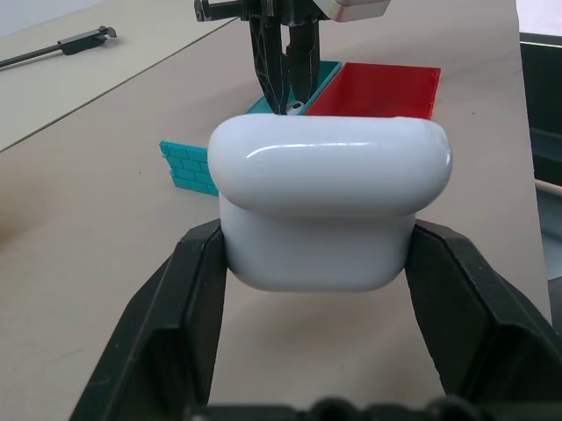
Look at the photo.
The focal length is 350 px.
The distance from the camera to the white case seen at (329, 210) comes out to 7.2 cm.
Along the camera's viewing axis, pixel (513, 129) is 23.6 cm out.
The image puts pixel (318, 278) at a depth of 8.9 cm.
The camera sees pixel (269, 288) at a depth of 9.3 cm.
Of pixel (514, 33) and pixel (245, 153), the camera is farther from pixel (514, 33).
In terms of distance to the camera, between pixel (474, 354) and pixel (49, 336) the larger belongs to pixel (49, 336).
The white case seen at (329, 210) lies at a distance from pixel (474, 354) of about 3.9 cm.
